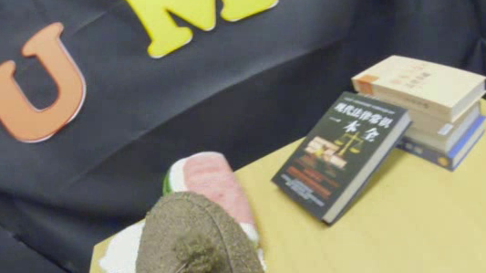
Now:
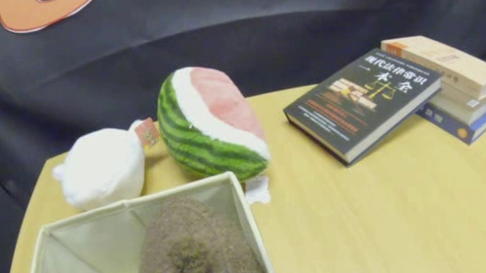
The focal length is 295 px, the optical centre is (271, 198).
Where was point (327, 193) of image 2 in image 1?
[312, 255]
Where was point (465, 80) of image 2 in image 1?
[434, 105]
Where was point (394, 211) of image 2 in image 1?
[370, 264]
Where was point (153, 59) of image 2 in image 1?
[156, 148]
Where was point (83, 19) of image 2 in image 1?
[83, 122]
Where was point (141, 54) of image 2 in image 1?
[145, 144]
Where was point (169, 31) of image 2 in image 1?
[160, 119]
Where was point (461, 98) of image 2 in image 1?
[434, 126]
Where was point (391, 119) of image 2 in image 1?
[363, 170]
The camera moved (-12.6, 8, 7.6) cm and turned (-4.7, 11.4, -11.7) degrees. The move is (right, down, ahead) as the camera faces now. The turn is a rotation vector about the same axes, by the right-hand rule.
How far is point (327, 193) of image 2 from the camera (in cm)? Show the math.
Same point in image 1: (312, 255)
Lens distortion: too large to triangulate
Depth ≈ 42.0 cm
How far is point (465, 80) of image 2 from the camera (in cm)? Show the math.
Same point in image 1: (434, 105)
Lens distortion: too large to triangulate
Depth ≈ 42.5 cm
